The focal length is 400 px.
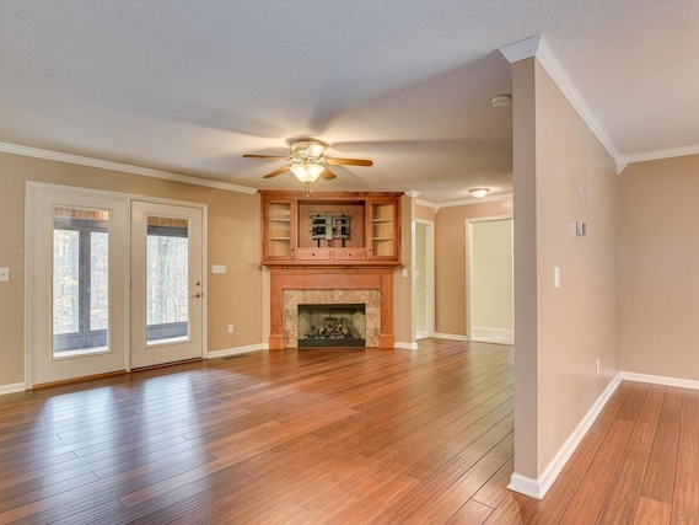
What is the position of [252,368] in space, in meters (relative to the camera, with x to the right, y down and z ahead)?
(-1.18, 1.28, 4.86)

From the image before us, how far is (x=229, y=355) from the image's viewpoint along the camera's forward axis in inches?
219

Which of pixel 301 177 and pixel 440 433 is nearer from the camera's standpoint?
pixel 440 433

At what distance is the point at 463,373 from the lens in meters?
4.64

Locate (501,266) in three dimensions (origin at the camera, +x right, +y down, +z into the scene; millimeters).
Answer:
(2978, 71, 7841)

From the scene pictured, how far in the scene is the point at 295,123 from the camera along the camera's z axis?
10.8ft

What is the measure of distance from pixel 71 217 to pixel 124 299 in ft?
3.43

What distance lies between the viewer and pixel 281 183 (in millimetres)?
5623

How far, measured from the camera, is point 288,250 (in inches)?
249

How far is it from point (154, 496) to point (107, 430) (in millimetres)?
1140

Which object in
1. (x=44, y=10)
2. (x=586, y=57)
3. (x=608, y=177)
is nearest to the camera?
(x=44, y=10)

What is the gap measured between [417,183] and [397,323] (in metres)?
2.16

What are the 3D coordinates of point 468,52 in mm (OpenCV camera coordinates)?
(661, -1165, 2224)

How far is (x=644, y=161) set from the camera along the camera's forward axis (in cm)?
420

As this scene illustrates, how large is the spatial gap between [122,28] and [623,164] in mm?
4663

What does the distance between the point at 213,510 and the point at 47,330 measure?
127 inches

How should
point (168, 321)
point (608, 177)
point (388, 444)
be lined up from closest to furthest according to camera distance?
point (388, 444) < point (608, 177) < point (168, 321)

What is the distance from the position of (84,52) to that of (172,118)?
3.15 feet

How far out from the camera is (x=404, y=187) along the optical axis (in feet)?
19.2

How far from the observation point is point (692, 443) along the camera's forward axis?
2760mm

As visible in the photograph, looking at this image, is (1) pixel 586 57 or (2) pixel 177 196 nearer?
(1) pixel 586 57

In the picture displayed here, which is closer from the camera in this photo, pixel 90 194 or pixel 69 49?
pixel 69 49

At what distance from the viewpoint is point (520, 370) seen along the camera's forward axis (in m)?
2.17
